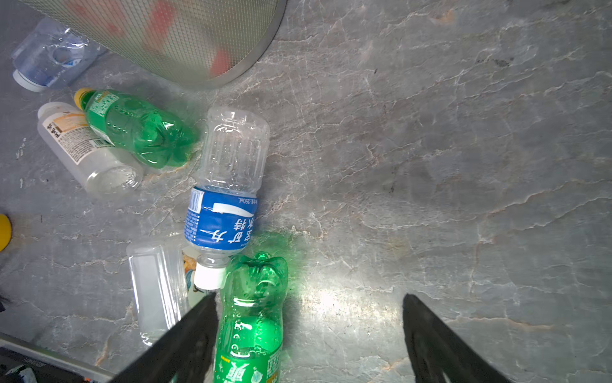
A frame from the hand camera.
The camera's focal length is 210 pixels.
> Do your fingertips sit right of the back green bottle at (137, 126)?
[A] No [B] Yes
B
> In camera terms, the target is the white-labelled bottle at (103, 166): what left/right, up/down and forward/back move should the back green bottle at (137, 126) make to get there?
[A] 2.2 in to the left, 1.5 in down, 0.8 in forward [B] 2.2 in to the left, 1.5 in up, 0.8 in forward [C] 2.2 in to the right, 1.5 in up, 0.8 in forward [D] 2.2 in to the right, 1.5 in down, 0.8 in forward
A
